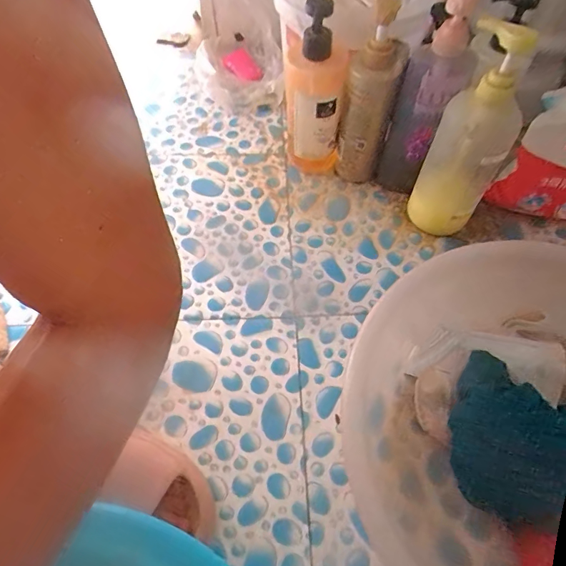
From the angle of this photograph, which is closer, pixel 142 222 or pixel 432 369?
pixel 142 222

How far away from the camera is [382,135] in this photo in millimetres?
579

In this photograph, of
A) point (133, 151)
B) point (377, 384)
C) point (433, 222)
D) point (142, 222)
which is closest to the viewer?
point (133, 151)

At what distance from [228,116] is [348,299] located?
1.329 ft

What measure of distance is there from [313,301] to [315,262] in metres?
0.061

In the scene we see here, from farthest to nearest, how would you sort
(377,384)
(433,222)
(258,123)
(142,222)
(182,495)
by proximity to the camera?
(258,123) > (433,222) > (377,384) > (182,495) > (142,222)

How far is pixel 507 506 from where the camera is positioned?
392 millimetres

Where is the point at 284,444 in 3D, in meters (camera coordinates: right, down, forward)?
(0.001, 0.175, 0.445)

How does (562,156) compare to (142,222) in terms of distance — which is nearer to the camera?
(142,222)

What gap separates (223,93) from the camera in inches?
28.14

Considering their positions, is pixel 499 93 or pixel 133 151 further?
pixel 499 93

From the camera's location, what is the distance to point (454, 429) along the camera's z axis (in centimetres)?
42.3

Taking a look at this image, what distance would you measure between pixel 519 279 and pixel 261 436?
309mm

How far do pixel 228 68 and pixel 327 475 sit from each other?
719 millimetres

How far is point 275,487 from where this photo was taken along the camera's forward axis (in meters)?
0.424

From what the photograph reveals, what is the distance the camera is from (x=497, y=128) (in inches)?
17.04

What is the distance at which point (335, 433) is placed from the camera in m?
0.451

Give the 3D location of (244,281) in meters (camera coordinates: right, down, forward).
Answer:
(-0.052, -0.001, 0.551)

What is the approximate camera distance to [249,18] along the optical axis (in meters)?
0.752

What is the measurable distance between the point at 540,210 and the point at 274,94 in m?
0.466

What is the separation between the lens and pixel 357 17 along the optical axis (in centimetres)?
56.9

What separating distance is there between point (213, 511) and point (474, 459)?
264mm

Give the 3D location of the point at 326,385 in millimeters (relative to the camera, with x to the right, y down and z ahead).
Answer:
(51, 119, 480)
